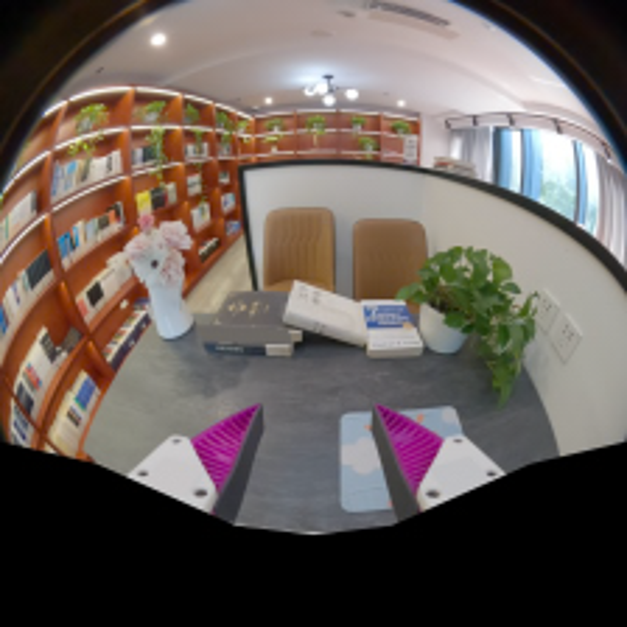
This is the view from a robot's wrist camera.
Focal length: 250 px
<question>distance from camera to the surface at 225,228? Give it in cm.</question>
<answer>318.4 cm</answer>
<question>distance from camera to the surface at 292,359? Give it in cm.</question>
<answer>58.4 cm</answer>
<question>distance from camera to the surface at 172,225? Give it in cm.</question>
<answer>48.0 cm</answer>
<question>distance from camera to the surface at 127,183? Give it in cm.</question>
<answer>120.4 cm</answer>
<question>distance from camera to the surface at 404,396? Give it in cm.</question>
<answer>48.3 cm</answer>
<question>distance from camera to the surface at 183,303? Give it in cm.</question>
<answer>65.9 cm</answer>
